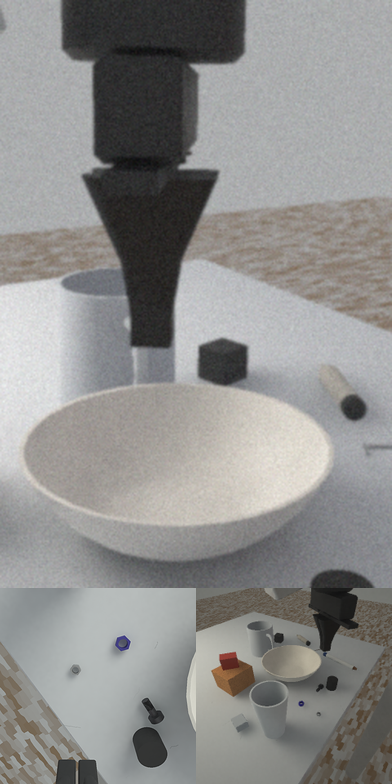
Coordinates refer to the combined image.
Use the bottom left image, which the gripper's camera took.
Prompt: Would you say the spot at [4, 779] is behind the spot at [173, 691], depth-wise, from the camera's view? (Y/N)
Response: Y

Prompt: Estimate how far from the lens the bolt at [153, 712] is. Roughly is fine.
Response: About 280 mm.

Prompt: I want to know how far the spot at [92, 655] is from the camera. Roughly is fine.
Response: Around 271 mm.

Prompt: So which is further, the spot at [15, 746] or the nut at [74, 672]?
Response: Looks like the spot at [15, 746].

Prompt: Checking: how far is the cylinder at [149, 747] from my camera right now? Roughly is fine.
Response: It's about 271 mm away.

